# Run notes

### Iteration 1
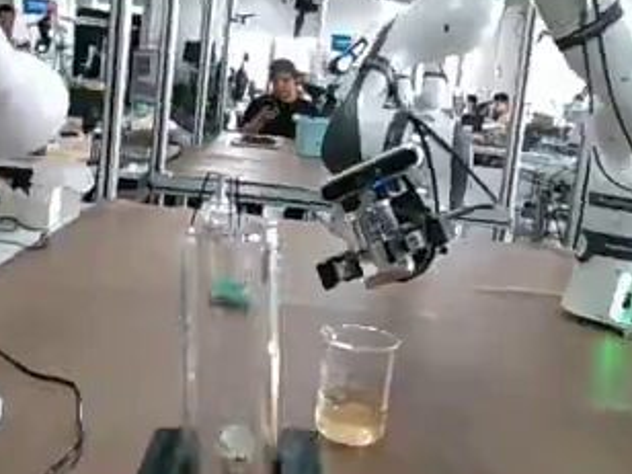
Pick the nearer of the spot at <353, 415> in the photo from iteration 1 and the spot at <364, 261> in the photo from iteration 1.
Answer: the spot at <353, 415> in the photo from iteration 1
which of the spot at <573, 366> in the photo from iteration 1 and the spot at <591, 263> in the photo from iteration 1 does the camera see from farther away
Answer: the spot at <591, 263> in the photo from iteration 1

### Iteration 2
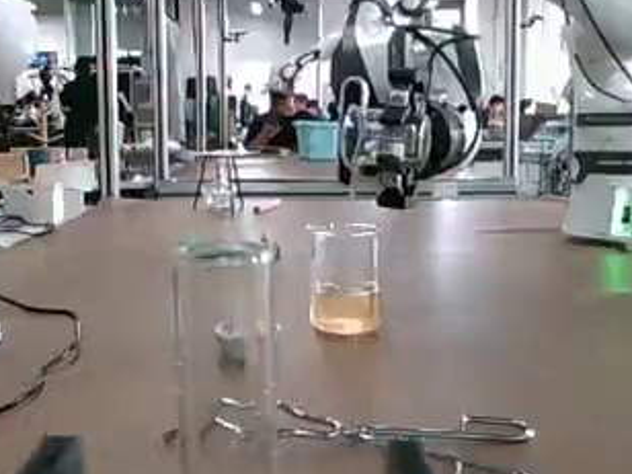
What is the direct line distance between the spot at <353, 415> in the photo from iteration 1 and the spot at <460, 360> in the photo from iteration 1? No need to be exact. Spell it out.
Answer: thirteen inches
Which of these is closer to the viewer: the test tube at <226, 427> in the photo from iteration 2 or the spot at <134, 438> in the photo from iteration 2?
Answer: the test tube at <226, 427> in the photo from iteration 2
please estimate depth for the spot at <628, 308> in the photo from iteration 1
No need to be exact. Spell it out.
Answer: fifty-one inches
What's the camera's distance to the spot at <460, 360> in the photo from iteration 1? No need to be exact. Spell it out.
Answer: forty-one inches
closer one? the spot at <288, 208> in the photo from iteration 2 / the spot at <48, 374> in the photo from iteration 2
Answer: the spot at <48, 374> in the photo from iteration 2
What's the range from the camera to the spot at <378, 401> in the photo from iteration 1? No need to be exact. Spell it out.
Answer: thirty inches
